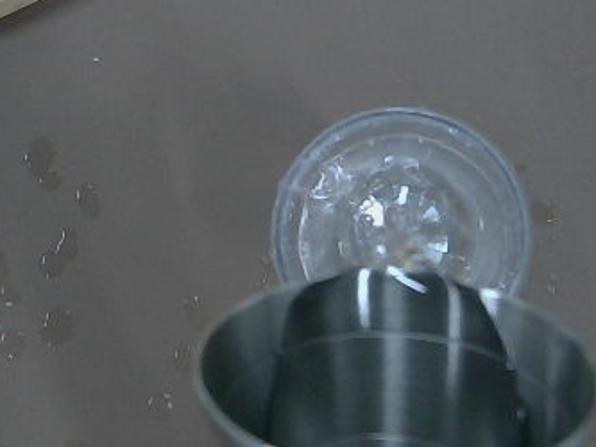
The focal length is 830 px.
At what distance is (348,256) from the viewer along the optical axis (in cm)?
21.9

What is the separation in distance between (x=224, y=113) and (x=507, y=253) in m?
0.22

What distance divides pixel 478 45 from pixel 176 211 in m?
0.17

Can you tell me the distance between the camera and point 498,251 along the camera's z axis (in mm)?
218

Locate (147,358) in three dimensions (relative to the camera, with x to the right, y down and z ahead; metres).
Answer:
(-0.074, 0.066, 0.415)

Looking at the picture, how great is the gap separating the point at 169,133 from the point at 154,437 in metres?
0.15

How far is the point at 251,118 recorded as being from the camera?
1.348 ft

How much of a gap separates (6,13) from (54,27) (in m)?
0.03

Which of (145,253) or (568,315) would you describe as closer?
(568,315)

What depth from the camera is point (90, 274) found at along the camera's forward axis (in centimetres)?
42.1

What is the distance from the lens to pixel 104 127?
42.2cm

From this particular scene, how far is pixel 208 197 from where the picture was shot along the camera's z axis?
1.355 ft

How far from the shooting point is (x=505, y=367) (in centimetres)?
28.5

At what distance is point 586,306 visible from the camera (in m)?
0.39

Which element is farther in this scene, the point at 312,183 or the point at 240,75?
the point at 240,75

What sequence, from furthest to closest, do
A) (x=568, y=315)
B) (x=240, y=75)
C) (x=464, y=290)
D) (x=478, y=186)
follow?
1. (x=240, y=75)
2. (x=568, y=315)
3. (x=464, y=290)
4. (x=478, y=186)

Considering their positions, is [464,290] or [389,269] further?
[464,290]

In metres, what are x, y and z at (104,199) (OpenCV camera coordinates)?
(-0.097, -0.012, 0.421)

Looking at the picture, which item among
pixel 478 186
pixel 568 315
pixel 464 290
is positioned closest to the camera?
pixel 478 186

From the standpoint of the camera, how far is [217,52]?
16.31 inches

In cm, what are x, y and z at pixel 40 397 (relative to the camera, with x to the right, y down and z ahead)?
(-12.8, 8.6, 42.3)

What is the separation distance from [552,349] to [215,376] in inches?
4.80
